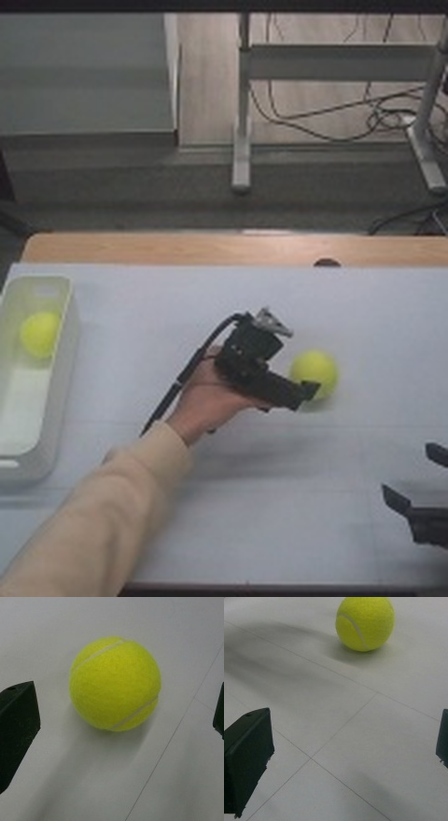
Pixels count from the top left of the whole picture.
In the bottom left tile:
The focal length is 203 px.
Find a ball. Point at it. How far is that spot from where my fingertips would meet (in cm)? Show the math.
Where the fingertips would meet: at (122, 700), depth ≈ 10.8 cm
Ball: at (115, 684), depth ≈ 11.7 cm
Ahead = object depth - fingertip depth = 11.7 - 10.8 = 0.9 cm
Right of the fingertips ≈ -0.4 cm
Down from the fingertips ≈ -1.0 cm
Straight-line distance = sqrt(ahead^2 + right^2 + down^2) = sqrt(0.9^2 + (-0.4)^2 + (-1.0)^2) = 1.4 cm
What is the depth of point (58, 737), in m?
0.157
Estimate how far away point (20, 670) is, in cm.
17.7
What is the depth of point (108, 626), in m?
0.219
